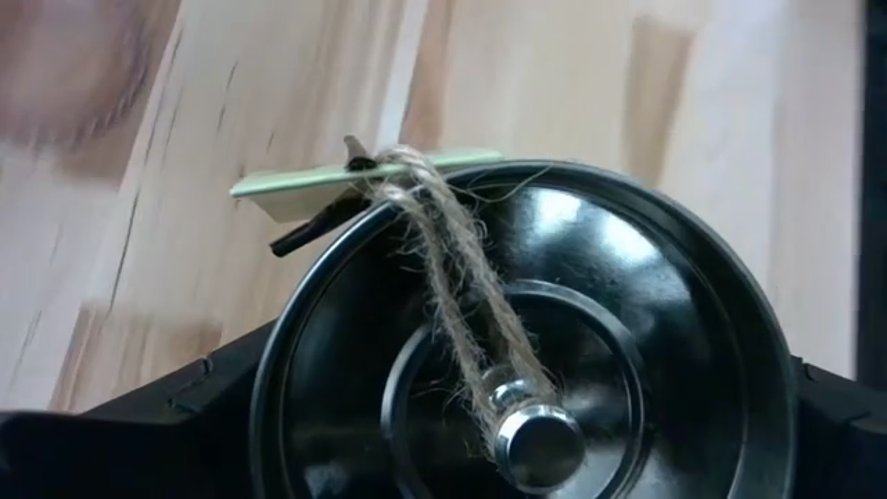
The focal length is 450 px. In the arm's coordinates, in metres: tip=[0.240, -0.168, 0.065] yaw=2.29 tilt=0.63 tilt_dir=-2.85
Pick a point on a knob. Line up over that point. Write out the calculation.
Knob: at (535, 444)
Going straight down, the gripper lands at: (487, 332)
Gap right in the image ≈ -0.011 m (as if seen from straight overhead; perspective puts the point's pixel right of the landing spot)
Gap up in the image ≈ -0.017 m
Image right, in the arm's axes = (cos(yaw), sin(yaw)) = (cos(2.29), sin(2.29)) = (-0.659, 0.752)
Image up, in the arm's axes = (-sin(yaw), cos(yaw)) = (-0.752, -0.659)
Move = gap right × image right + gap up × image up = -0.011 × (-0.659, 0.752) + (-0.017) × (-0.752, -0.659) = (0.020, 0.003) m
Goal = tip + move = (0.240, -0.168) + (0.020, 0.003) = (0.260, -0.165) m
Length of the move = √(0.020² + 0.003²) = 0.02022 m
Already lined up (within 0.02 m)? 0.02022 ≥ 0.02, so no
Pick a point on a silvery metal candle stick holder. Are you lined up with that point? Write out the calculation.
Silvery metal candle stick holder: at (582, 363)
Going straight down, the gripper lands at: (487, 332)
Gap right in the image ≈ 0.002 m
Gap up in the image ≈ -0.007 m
Image right, in the arm's axes = (cos(yaw), sin(yaw)) = (cos(2.29), sin(2.29)) = (-0.659, 0.752)
Image up, in the arm's axes = (-sin(yaw), cos(yaw)) = (-0.752, -0.659)
Move = gap right × image right + gap up × image up = 0.002 × (-0.659, 0.752) + (-0.007) × (-0.752, -0.659) = (0.004, 0.006) m
Goal = tip + move = (0.240, -0.168) + (0.004, 0.006) = (0.244, -0.162) m
Length of the move = √(0.004² + 0.006²) = 0.007 m
Lined up (within 0.02 m)? 0.007 < 0.02, so yes
